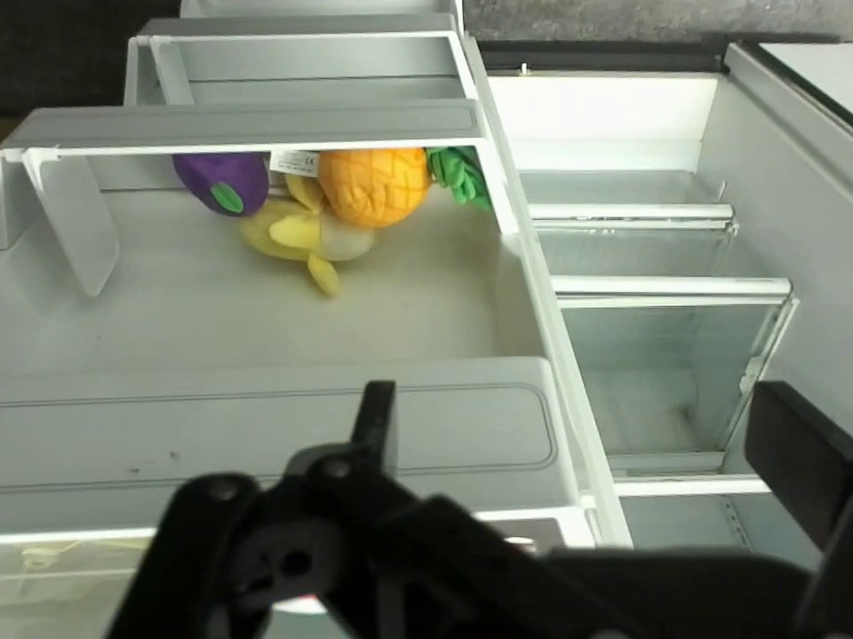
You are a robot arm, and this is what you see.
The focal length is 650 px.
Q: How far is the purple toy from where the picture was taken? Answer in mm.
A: 548
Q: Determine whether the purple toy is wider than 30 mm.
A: yes
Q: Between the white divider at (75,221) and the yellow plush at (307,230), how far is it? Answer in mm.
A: 192
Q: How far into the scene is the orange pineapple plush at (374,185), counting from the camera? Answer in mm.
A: 528
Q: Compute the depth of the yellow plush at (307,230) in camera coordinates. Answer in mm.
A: 587
